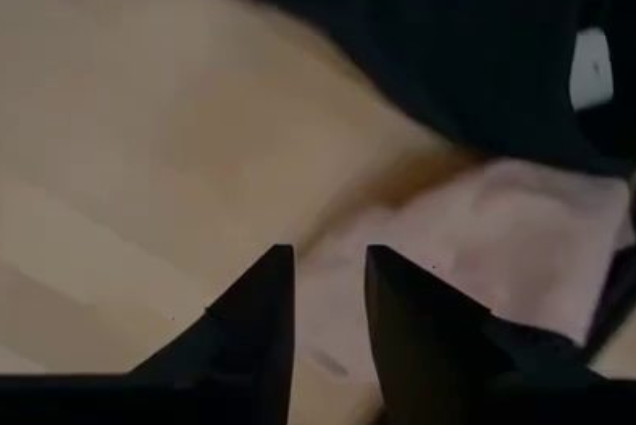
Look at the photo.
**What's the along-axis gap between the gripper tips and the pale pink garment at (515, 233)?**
4.6 inches

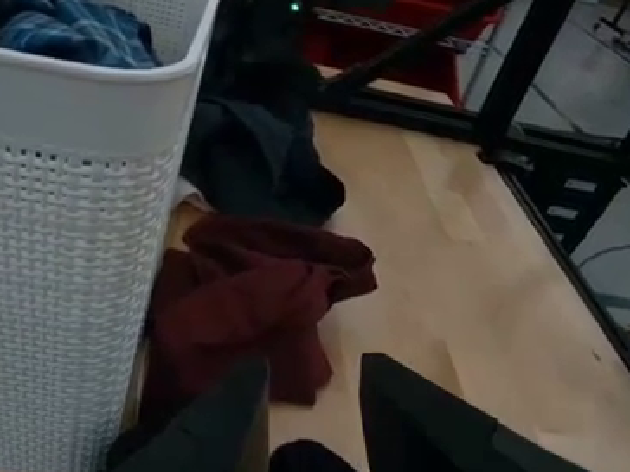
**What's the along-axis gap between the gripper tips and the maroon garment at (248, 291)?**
8.3 inches

